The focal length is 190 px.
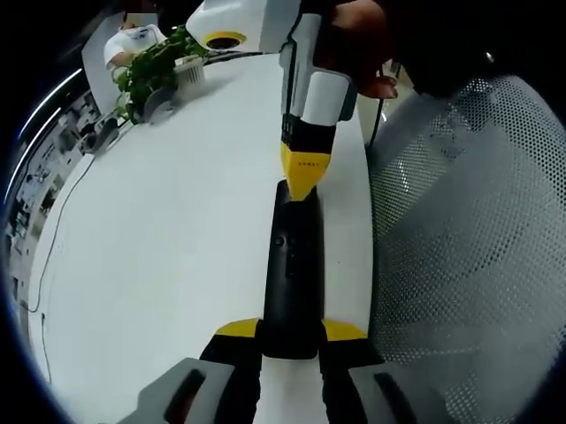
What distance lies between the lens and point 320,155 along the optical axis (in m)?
0.11

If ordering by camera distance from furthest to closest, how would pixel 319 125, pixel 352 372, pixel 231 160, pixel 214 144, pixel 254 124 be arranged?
pixel 254 124, pixel 214 144, pixel 231 160, pixel 319 125, pixel 352 372

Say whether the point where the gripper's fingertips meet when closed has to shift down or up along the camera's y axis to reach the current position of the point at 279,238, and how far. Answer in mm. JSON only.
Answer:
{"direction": "up", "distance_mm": 41}

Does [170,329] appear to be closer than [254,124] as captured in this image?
Yes

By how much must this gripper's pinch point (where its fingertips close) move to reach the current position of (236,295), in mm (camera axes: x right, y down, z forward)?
(-41, 3, 10)

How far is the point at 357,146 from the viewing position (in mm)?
223

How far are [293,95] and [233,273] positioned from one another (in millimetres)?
134

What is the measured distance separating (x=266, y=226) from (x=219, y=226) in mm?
45

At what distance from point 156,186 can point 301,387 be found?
10.83 inches

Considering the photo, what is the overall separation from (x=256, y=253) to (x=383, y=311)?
11.4 cm

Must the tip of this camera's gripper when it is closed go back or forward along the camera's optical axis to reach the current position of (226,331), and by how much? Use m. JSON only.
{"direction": "back", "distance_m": 0.042}

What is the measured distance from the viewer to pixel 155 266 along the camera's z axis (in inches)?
5.72

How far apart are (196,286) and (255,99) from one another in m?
0.37

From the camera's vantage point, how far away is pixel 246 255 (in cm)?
15.1

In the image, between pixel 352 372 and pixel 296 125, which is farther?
pixel 296 125

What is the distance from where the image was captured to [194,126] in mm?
278

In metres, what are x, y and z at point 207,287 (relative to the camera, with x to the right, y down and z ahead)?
(-0.070, 0.050, 0.137)

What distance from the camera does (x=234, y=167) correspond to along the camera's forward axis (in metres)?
0.21

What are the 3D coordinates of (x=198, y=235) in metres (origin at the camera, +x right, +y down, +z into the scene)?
(-0.089, 0.008, 0.162)

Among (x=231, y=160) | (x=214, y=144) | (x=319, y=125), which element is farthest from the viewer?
(x=214, y=144)

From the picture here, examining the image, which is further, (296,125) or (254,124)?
(254,124)

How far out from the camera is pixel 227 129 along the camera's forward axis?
25.7 cm

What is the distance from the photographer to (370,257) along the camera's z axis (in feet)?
0.48

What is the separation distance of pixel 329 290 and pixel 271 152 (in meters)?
0.17

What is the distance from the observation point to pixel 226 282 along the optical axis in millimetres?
140

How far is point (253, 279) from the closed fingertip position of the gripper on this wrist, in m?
0.03

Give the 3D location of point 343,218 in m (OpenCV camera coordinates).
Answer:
(0.046, -0.008, 0.167)
